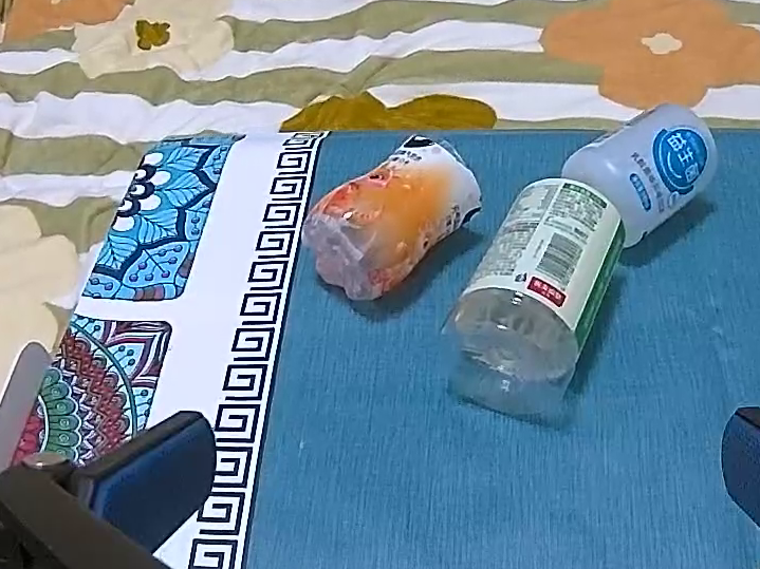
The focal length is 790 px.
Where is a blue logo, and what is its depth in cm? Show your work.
Position in the image: (681, 155)
Edge pixels: (680, 128), (680, 193)
Apparent size = 193 − 128 = 65 px
True size ≈ 3.5 cm
Depth = focal length × true size ÷ apparent size = 790 × 3.5 ÷ 65 = 42.5 cm
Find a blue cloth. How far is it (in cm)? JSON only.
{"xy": [416, 512], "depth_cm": 32.3}
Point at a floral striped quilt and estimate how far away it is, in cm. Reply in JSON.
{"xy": [81, 40], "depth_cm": 98.4}
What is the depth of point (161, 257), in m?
0.436
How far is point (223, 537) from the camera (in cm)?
31.3
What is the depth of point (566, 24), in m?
0.936
